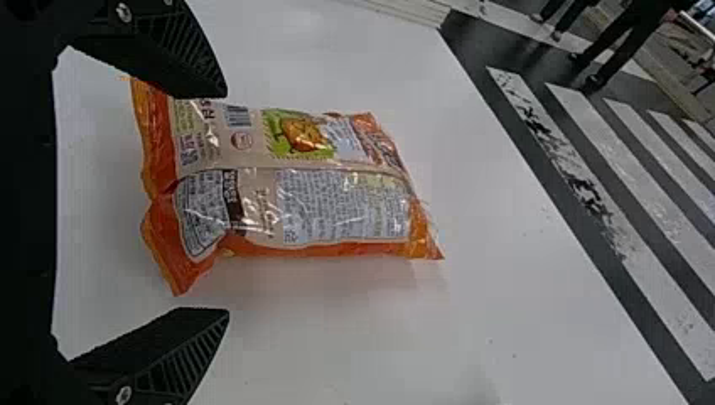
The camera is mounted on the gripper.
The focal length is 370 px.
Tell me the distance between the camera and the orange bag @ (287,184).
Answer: approx. 25.6cm
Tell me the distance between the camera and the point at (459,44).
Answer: approx. 279.2cm
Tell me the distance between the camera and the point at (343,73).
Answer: approx. 48.7cm
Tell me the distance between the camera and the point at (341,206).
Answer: approx. 26.8cm
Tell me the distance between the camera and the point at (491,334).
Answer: approx. 33.5cm
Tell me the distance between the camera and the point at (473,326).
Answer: approx. 33.3cm
